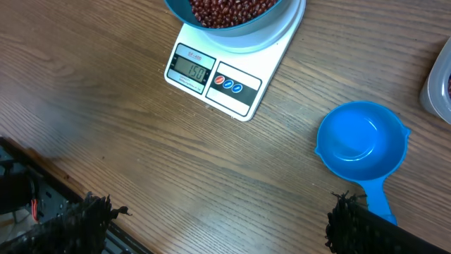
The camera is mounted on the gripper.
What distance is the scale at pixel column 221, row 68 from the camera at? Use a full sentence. In camera coordinates, the scale has a depth of 12.7 inches.
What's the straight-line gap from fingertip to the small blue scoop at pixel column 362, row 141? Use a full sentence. The gap from the gripper tips to the small blue scoop is around 10.1 inches.
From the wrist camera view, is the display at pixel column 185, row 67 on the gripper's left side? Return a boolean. True
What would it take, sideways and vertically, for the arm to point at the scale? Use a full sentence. Aiming the tool tip at the scale without moving forward requires 0.2 inches left and 0.4 inches up.
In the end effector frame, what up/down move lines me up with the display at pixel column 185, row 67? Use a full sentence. The vertical component of the display at pixel column 185, row 67's offset from the gripper axis, in the wrist image, is 0.3 inches up.
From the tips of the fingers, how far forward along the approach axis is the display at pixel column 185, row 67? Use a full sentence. Projected onto the approach axis, the distance from the fingertips to the display at pixel column 185, row 67 comes to 11.0 inches.
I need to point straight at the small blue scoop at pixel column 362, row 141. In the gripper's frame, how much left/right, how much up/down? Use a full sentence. The in-plane displacement from the gripper axis to the small blue scoop at pixel column 362, row 141 amounts to 6.8 inches right and 2.5 inches down.
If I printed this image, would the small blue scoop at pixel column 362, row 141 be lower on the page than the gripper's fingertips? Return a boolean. False.
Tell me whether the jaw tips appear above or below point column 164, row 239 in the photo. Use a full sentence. In the photo, the jaw tips are above point column 164, row 239.
